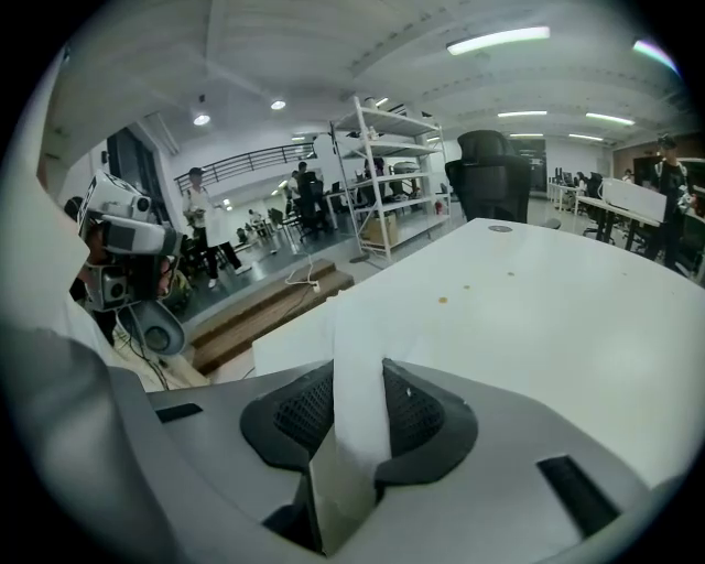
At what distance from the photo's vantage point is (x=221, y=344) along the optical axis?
1.186 metres

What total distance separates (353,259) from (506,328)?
92.82 inches

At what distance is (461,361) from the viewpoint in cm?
10.8

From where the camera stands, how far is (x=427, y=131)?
232.3cm

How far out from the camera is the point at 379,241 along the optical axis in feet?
7.251

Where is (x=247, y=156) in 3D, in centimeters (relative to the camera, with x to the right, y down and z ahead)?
(-436.9, -477.1, 482.7)

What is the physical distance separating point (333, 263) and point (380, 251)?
2.296 feet

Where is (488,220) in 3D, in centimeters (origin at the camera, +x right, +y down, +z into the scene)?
(35.2, -16.3, 37.7)

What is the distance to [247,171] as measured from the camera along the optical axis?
16.417ft

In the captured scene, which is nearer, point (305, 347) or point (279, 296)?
point (305, 347)

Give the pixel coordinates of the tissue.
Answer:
(358,386)

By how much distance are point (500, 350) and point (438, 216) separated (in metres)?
3.570

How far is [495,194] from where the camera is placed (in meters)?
0.627

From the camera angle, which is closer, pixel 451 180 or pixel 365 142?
pixel 451 180

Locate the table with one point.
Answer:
[552, 320]

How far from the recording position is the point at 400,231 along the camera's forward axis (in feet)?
8.148

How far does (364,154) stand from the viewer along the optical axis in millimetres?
1691

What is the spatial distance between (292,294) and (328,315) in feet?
5.406

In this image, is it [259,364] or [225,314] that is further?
[225,314]
